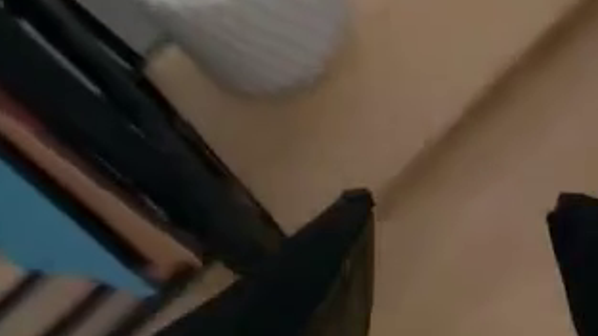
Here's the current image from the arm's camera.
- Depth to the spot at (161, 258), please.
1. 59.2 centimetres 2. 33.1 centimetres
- 2.
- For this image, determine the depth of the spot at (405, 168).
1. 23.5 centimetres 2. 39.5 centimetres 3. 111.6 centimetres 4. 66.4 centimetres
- 2.
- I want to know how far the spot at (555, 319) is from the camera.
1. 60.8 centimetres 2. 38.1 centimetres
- 2.
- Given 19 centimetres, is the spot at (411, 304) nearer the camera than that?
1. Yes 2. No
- 2.
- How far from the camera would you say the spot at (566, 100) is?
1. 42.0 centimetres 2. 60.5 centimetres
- 1.
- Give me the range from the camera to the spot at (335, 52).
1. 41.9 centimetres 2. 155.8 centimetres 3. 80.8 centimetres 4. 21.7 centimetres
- 1.
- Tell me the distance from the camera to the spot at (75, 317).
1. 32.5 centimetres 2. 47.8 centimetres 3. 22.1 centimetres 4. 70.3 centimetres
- 2.
